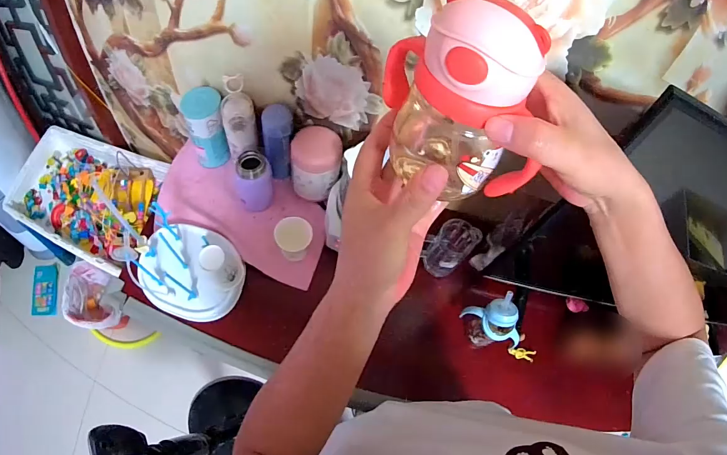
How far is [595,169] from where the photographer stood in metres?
0.191

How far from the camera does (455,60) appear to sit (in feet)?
0.564

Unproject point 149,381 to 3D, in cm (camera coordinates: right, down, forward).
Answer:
(-75.6, 56.6, 113.2)

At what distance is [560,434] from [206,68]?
2.698ft

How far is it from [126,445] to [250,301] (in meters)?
0.398

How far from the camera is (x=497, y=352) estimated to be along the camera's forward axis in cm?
74.3

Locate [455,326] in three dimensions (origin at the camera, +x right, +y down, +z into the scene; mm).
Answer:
(188, 210, 765)

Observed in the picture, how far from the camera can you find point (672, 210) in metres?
0.833

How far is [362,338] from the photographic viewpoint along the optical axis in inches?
11.24

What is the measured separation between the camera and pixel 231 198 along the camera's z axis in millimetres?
818

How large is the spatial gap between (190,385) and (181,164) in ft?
2.571

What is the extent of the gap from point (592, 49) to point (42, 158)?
64.78 inches

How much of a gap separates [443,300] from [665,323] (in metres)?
0.572

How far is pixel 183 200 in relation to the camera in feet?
2.593

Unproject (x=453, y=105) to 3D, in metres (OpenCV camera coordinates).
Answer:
(0.048, -0.065, 0.195)

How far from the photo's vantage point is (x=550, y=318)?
78.9 centimetres

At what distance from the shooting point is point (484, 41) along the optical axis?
0.521 ft
